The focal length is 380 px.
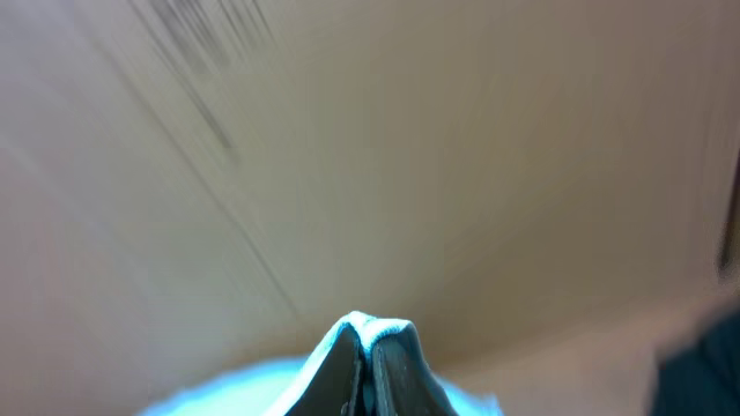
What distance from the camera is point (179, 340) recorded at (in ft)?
1.84

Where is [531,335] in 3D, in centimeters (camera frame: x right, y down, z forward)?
(29.2, 23.0, 66.2)

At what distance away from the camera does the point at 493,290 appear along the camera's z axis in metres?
0.59

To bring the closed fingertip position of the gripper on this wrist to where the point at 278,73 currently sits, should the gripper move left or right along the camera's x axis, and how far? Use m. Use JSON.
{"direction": "left", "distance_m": 0.091}

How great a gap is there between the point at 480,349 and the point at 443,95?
471 millimetres

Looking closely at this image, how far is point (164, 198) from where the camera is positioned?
43.9 centimetres

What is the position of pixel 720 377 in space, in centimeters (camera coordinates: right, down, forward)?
(48.1, 23.2, 50.6)

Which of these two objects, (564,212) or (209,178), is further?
(564,212)

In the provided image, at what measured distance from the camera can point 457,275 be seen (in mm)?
568

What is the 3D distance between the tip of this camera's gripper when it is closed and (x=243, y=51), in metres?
0.35

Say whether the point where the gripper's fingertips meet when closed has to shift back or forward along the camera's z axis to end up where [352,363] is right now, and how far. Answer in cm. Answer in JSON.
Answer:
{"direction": "back", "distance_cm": 2.4}

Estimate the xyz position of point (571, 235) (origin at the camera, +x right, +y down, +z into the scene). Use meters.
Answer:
(0.305, 0.043, 0.556)

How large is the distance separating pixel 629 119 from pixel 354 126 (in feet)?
1.12

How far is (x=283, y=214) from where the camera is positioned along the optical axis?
0.47 meters

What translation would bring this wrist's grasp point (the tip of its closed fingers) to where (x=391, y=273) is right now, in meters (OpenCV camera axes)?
(0.036, 0.063, 0.453)

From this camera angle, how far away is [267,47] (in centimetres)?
37.0

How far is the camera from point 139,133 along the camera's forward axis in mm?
397

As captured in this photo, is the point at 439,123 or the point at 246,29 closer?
the point at 246,29

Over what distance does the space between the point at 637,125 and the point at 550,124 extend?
0.12 m

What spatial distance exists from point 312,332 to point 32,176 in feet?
1.34

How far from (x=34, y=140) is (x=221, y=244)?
22.0cm

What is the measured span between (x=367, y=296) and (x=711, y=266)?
1.915ft

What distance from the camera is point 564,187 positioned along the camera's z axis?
0.51 meters

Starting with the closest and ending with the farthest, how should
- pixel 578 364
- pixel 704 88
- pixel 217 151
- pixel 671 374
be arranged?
pixel 217 151
pixel 704 88
pixel 671 374
pixel 578 364

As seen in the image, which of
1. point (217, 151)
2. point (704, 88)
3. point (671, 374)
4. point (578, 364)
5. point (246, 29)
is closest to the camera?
point (246, 29)

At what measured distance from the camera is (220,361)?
596 millimetres
